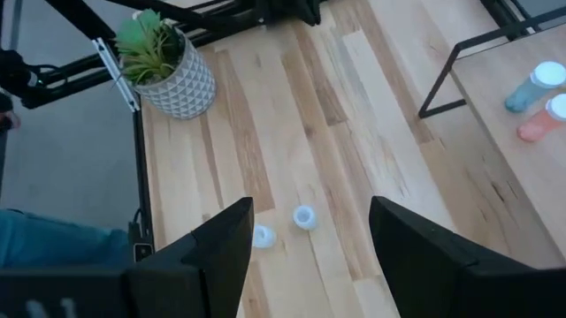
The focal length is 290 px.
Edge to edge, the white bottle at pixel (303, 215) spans 3.5 centimeters.
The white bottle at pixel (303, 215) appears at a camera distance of 44.5 centimeters.
